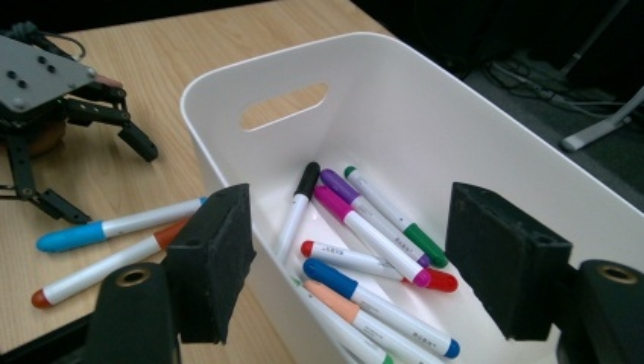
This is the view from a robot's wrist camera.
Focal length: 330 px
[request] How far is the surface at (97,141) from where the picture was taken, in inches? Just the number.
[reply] 13.6
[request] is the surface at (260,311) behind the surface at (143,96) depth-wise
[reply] No
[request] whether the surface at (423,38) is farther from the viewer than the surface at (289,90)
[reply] Yes
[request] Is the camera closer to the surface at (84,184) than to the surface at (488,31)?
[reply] Yes
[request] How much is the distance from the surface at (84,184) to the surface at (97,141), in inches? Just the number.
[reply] 2.2
